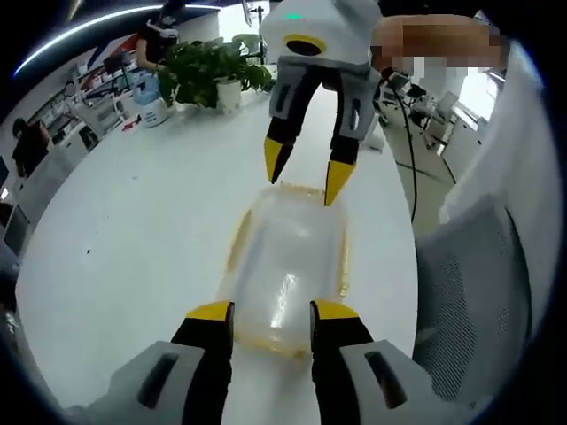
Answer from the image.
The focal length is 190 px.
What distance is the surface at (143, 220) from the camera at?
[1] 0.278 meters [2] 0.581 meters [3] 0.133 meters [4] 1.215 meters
1
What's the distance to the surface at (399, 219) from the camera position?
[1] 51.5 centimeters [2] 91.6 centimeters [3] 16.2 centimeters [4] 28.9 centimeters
4
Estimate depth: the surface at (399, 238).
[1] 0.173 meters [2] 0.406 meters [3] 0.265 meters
3
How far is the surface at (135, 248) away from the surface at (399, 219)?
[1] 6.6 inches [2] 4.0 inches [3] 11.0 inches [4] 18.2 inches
4
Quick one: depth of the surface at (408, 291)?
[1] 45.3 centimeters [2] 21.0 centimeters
2
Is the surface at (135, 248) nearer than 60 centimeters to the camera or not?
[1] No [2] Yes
2
